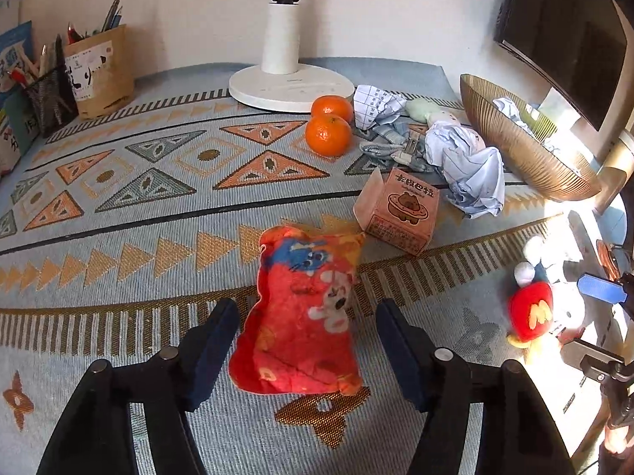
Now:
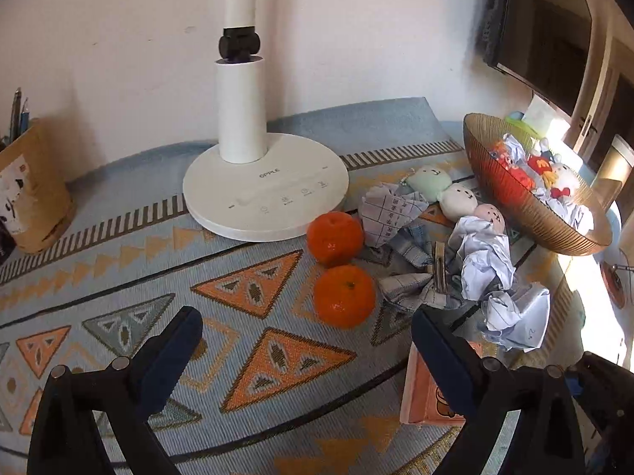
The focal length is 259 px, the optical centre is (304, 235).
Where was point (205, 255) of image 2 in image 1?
[236, 115]
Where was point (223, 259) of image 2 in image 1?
[248, 117]
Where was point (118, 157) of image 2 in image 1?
[180, 65]
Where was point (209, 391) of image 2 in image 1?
[210, 177]
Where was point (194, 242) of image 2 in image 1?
[230, 109]
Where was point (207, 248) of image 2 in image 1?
[238, 112]
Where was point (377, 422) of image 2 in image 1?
[336, 221]
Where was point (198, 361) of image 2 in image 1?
[209, 161]
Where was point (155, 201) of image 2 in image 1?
[204, 91]
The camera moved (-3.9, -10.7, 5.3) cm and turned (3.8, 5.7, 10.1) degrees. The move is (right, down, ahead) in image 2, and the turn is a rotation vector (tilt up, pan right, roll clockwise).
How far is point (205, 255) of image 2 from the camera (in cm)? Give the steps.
Match in image 1: (236, 115)
Lens distortion: too large to triangulate
Estimated depth ~ 18.8 cm
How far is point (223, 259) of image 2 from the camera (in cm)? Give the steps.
Match in image 1: (248, 117)
Lens distortion: too large to triangulate
Estimated depth ~ 18.7 cm
